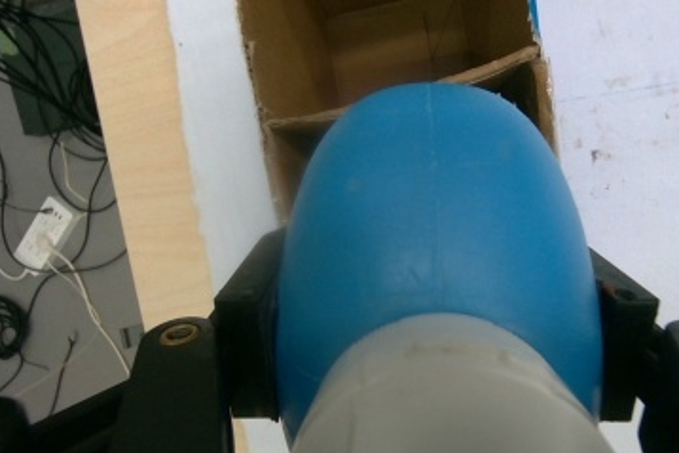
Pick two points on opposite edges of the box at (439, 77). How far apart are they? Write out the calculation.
Real size ≈ 9.9 cm
Edge pixels: (258, 111), (544, 59)
Apparent size = √((544 - 258)² + (111 - 59)²) = 291 px
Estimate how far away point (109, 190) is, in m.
1.018
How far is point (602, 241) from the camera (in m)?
0.293
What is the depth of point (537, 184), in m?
0.079
